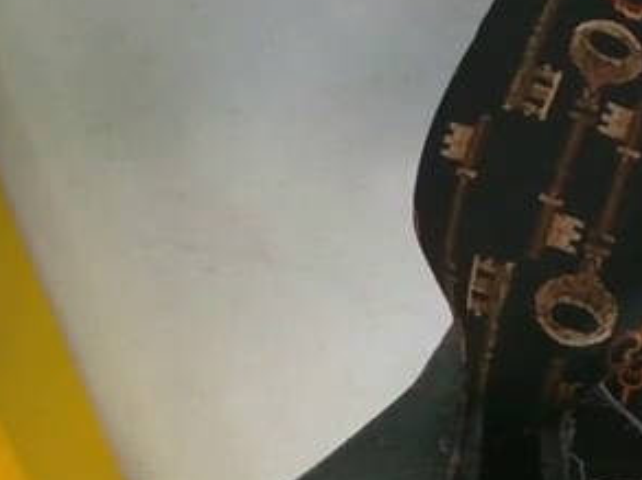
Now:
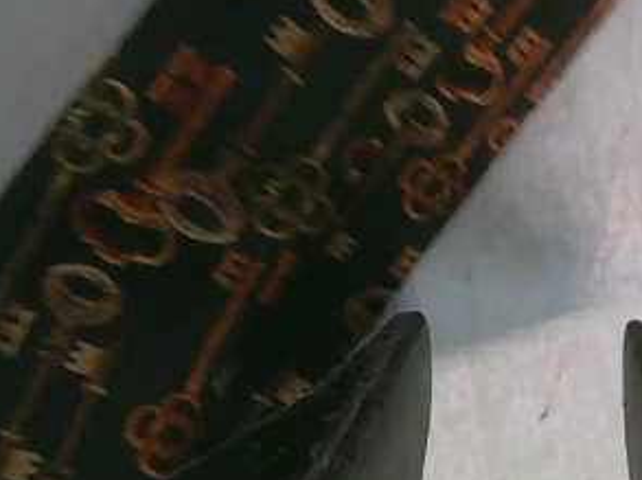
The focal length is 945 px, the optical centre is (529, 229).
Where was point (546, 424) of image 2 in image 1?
out of view
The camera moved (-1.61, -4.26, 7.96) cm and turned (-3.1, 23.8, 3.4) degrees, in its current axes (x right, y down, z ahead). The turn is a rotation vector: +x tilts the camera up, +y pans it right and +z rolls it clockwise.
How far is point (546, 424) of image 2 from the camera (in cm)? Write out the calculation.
In image 1: out of view, so can't triangulate
Depth ≈ 16.7 cm
